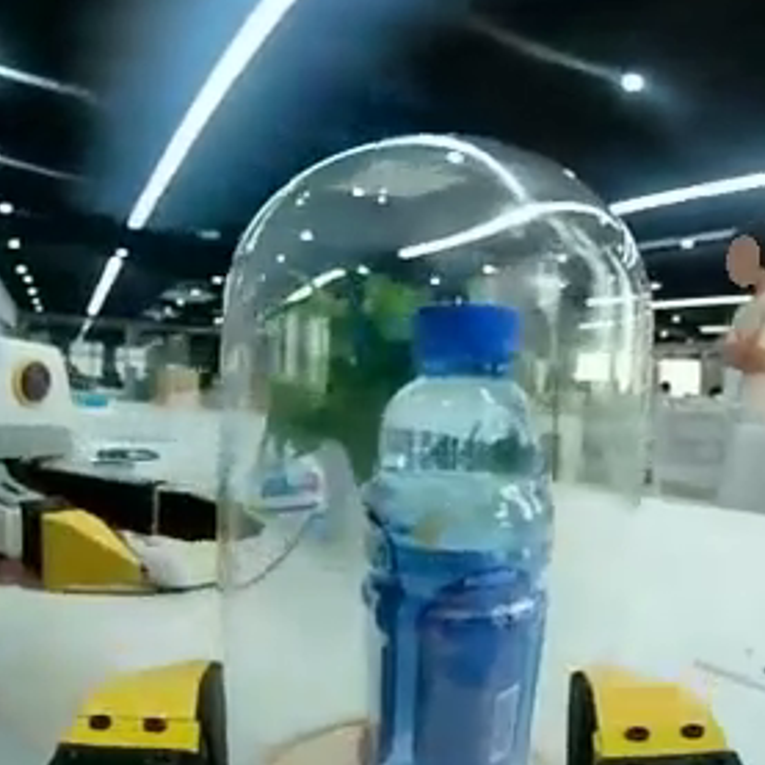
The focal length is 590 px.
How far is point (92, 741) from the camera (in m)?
0.068
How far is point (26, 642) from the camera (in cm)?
32.6
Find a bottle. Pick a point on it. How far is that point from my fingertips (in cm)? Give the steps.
Where the fingertips would meet: at (445, 627), depth ≈ 12.8 cm
Bottle: at (454, 573), depth ≈ 18.1 cm
Ahead = object depth - fingertip depth = 18.1 - 12.8 = 5.3 cm
Right of the fingertips ≈ 0.7 cm
Down from the fingertips ≈ 0.4 cm
Distance = sqrt(ahead^2 + right^2 + down^2) = sqrt(5.3^2 + 0.7^2 + 0.4^2) = 5.4 cm
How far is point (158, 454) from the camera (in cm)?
143.1
